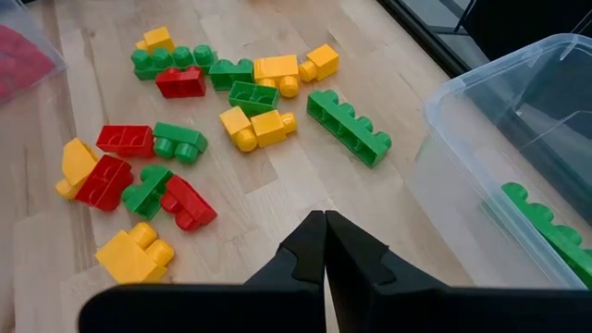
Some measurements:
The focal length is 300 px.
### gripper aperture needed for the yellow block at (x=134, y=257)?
2.7 inches.

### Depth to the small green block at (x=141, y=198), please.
13.7 inches.

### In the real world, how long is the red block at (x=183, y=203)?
2.5 inches.

